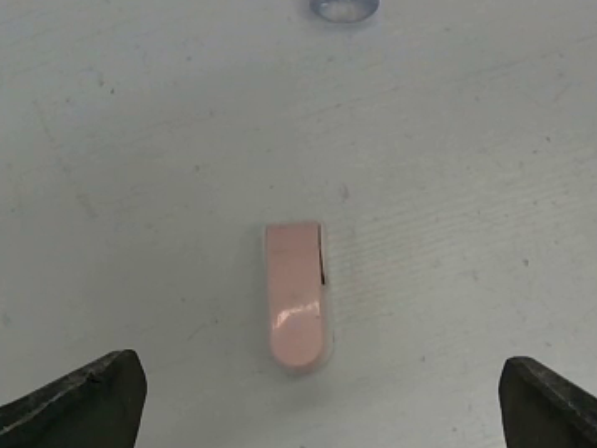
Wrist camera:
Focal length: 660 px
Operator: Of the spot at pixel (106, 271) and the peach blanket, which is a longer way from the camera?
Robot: I can't spot any peach blanket.
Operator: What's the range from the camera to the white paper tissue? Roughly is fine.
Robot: I can't answer that: there isn't a white paper tissue in the photo.
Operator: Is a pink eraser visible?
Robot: yes
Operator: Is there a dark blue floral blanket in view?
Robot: no
